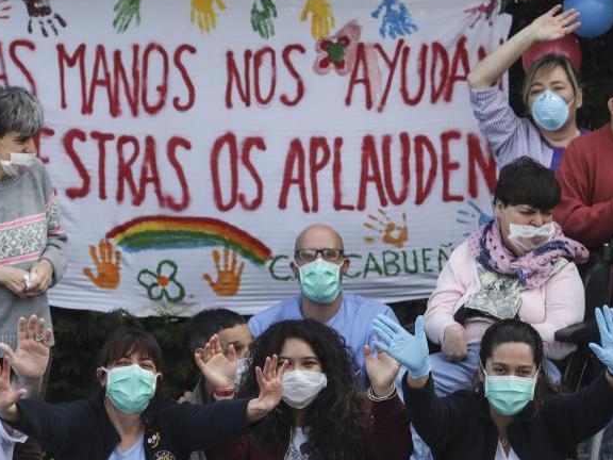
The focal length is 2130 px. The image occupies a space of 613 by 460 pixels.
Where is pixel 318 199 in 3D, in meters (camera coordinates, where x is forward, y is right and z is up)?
(9.64, 0.05, 0.14)

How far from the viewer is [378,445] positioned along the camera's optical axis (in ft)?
24.1

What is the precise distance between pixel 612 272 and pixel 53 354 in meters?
2.67

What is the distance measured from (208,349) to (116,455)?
0.49 metres

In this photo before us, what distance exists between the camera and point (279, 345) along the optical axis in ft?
24.2

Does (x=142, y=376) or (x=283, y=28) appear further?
(x=283, y=28)

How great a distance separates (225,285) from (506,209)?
1.87m

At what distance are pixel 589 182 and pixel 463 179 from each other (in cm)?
121

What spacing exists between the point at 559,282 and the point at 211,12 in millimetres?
2366

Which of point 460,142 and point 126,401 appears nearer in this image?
point 126,401

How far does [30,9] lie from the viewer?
9.55 metres

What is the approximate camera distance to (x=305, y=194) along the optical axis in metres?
9.64

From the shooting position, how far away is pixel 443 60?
31.8ft

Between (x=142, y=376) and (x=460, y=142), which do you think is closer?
(x=142, y=376)

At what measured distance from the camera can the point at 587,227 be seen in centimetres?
833

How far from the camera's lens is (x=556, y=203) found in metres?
8.14

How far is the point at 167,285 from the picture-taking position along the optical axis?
31.6 ft

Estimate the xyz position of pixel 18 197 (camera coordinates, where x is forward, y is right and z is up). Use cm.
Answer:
(840, -114, 13)

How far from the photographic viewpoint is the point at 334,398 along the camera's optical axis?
7.34 metres

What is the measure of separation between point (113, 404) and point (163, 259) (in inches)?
95.9

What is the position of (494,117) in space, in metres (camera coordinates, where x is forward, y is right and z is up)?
(9.06, 0.79, 0.47)
